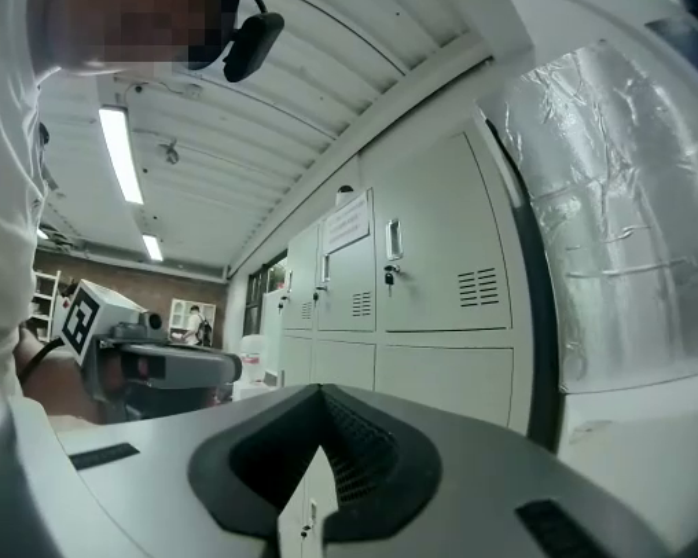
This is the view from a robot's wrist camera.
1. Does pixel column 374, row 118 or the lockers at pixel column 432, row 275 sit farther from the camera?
pixel column 374, row 118
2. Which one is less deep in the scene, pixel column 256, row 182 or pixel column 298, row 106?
pixel column 298, row 106
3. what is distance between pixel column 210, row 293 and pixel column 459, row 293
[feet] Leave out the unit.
17.5
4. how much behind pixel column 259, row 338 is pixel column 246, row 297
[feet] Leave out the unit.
7.3
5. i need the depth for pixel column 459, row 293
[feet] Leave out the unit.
1.2
